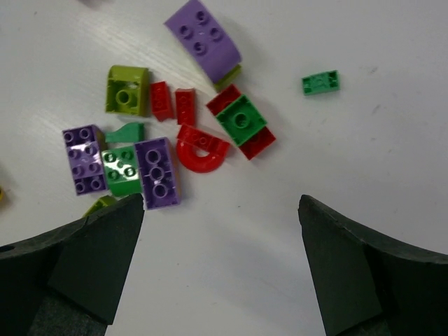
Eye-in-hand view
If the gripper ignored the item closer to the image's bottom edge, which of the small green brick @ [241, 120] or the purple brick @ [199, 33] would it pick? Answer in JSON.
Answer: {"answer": "the purple brick"}
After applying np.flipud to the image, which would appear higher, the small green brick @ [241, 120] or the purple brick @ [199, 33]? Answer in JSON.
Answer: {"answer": "the small green brick"}
